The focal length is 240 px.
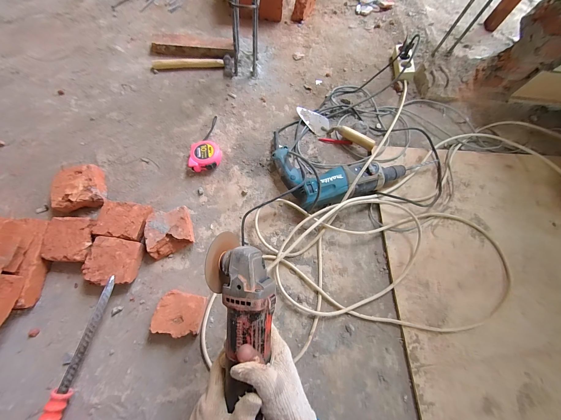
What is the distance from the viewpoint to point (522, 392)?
1.806 feet

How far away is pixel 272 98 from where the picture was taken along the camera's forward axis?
2.620ft

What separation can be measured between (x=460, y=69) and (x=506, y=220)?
1.659 ft

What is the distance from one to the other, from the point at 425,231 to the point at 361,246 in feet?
0.62

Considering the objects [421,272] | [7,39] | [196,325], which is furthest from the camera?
[7,39]

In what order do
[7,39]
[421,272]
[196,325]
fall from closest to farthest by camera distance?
[196,325]
[421,272]
[7,39]

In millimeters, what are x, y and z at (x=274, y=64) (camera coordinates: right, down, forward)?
(-22, -520, 842)

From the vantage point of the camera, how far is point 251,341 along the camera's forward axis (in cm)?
31.6

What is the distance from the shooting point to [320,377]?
0.55 meters

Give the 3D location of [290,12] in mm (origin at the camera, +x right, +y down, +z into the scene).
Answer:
(40, -771, 925)

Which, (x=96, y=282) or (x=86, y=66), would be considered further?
(x=86, y=66)

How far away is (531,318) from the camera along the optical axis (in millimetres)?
601

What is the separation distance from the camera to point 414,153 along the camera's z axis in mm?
765

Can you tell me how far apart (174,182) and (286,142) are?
0.36 metres

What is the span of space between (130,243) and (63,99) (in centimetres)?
50.7

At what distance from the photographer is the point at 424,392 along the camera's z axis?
1.759 feet

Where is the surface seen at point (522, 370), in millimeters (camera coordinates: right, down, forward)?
(581, 386, 569)

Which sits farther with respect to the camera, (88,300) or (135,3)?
(135,3)

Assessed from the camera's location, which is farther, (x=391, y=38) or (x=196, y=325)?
(x=391, y=38)

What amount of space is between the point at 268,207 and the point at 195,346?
15.09 inches

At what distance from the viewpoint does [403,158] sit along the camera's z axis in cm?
74.9

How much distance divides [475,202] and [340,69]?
2.071 ft

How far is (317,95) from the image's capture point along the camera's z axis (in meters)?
0.82
